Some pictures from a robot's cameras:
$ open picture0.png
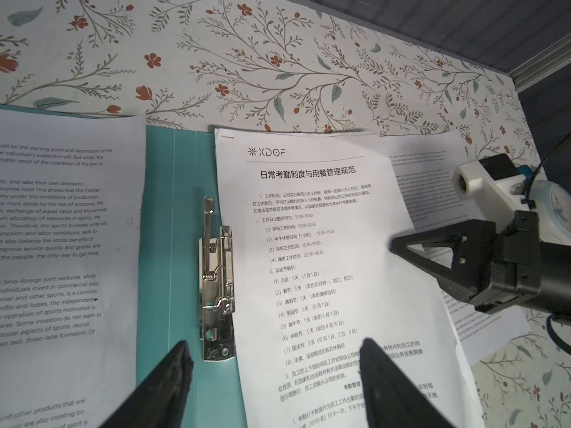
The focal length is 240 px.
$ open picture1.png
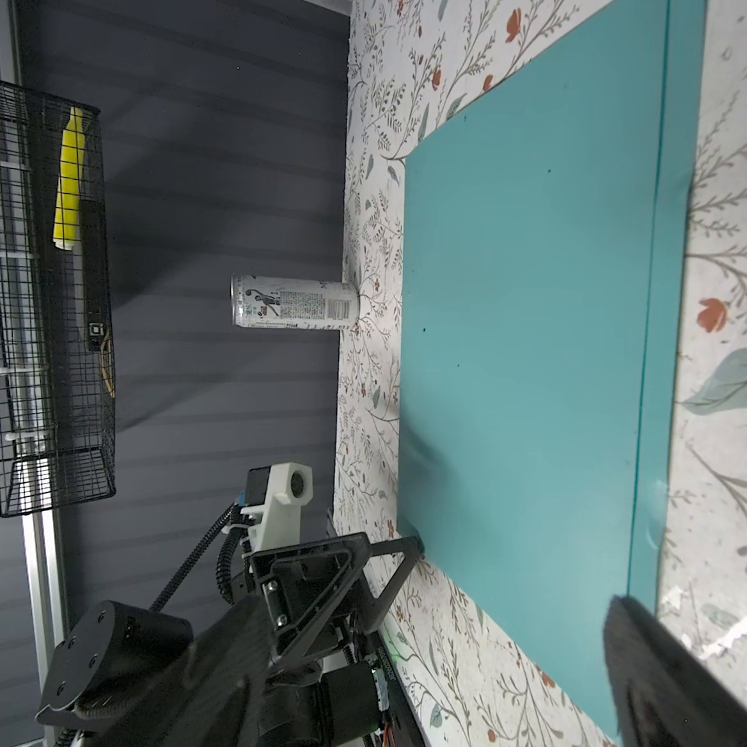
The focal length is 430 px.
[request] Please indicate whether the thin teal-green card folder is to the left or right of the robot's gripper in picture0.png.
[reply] left
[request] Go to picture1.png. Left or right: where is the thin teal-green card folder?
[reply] right
